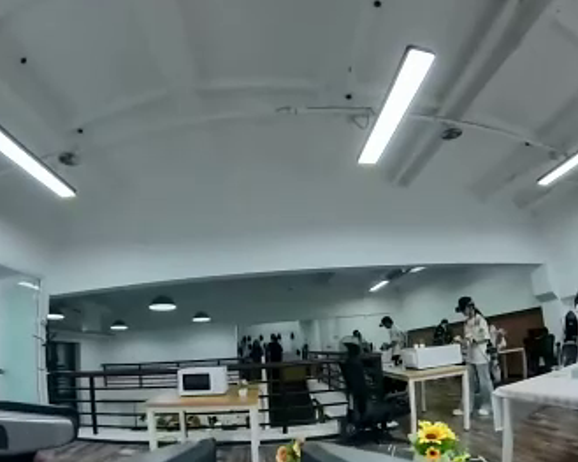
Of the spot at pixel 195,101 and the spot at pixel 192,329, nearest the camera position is the spot at pixel 195,101.
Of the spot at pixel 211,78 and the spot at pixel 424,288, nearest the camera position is the spot at pixel 211,78.
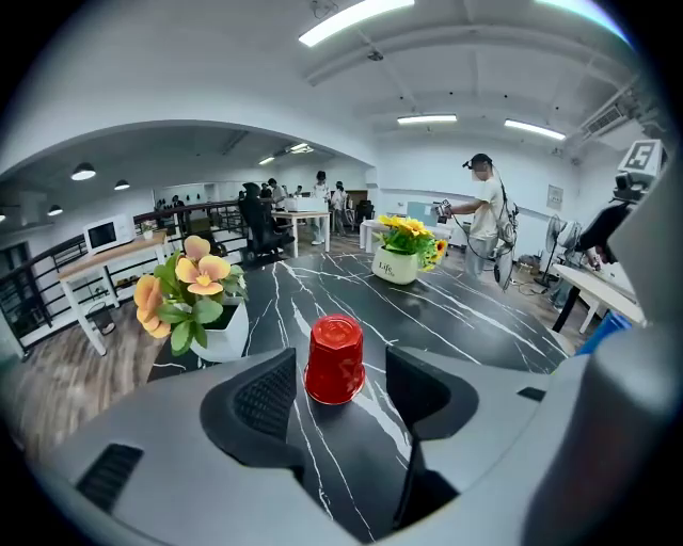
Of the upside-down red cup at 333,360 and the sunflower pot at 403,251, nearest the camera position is the upside-down red cup.
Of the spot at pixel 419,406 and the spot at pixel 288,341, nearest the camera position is the spot at pixel 419,406.
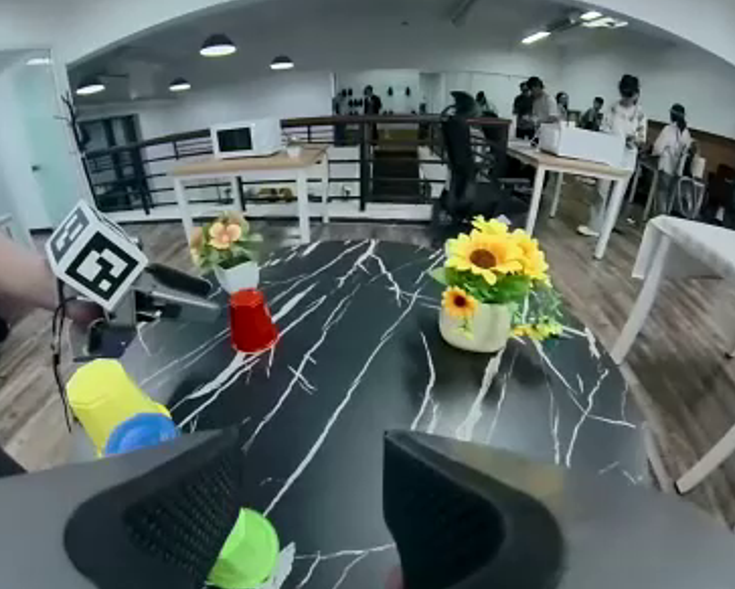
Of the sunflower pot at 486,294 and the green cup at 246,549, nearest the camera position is the green cup.
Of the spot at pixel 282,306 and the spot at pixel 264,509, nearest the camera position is the spot at pixel 264,509.
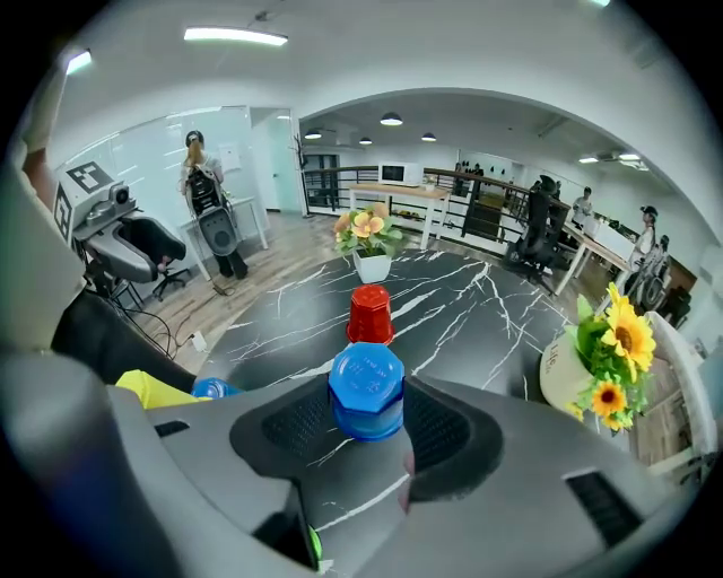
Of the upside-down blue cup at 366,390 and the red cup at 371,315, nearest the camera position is the upside-down blue cup.
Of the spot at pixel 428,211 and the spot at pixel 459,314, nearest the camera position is the spot at pixel 459,314.
